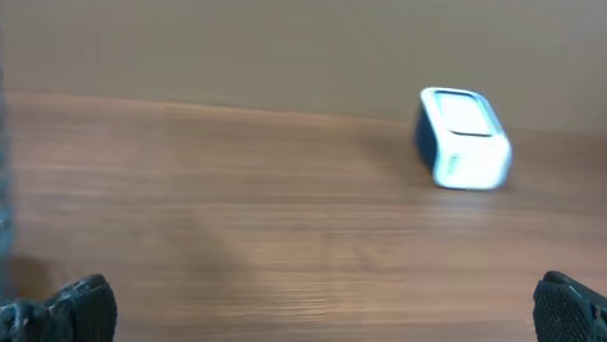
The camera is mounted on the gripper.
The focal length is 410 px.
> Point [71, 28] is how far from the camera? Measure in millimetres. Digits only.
544
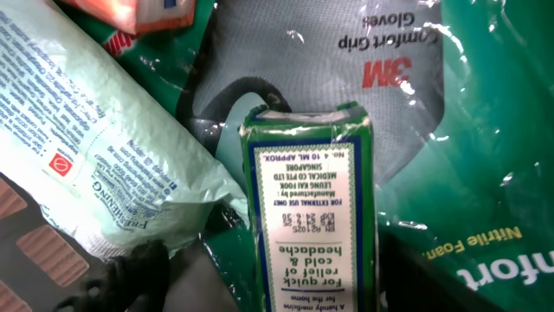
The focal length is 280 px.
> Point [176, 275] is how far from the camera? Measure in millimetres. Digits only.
118
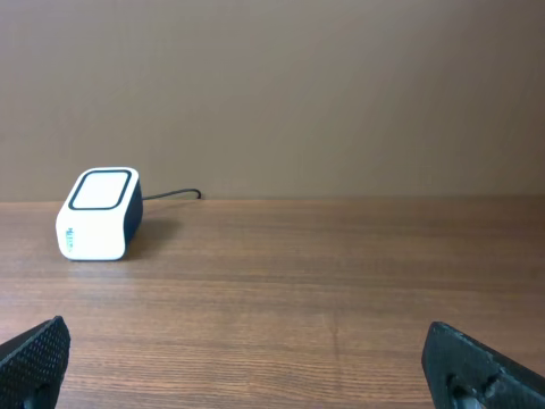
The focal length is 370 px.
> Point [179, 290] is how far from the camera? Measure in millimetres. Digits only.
415
